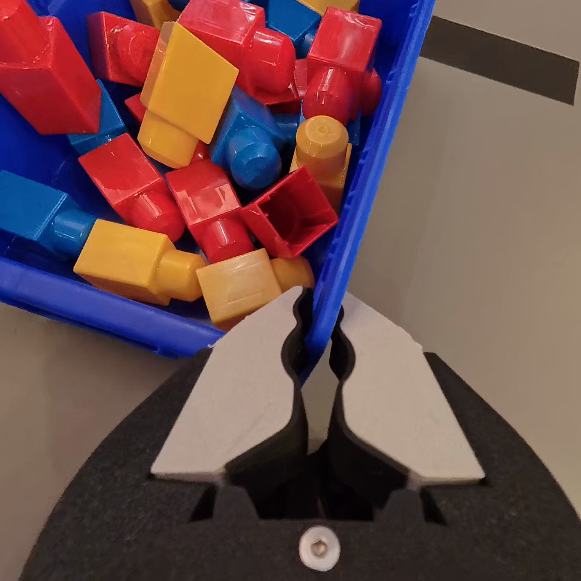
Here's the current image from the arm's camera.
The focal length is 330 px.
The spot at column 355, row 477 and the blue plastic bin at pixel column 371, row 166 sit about 0.100 metres from each other.
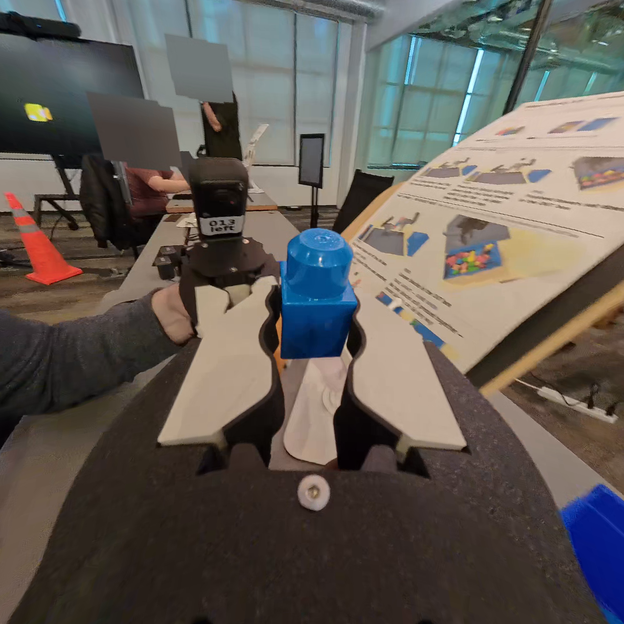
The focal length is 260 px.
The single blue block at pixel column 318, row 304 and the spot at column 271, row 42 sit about 5.734 metres from each other.
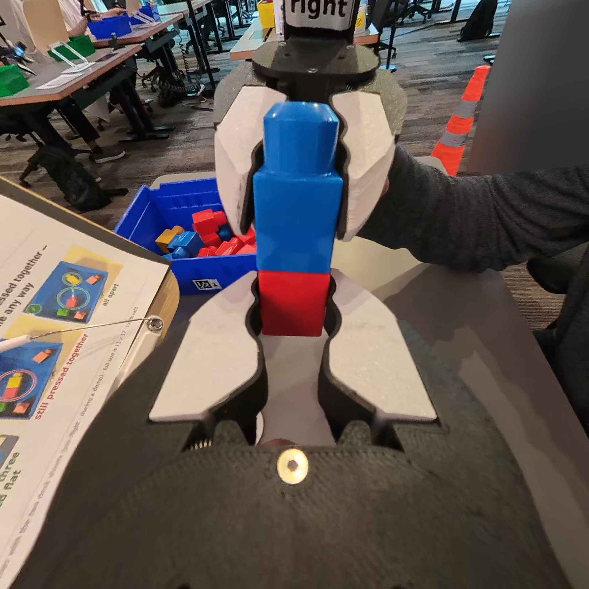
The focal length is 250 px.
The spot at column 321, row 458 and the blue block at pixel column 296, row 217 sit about 0.074 metres from each other.
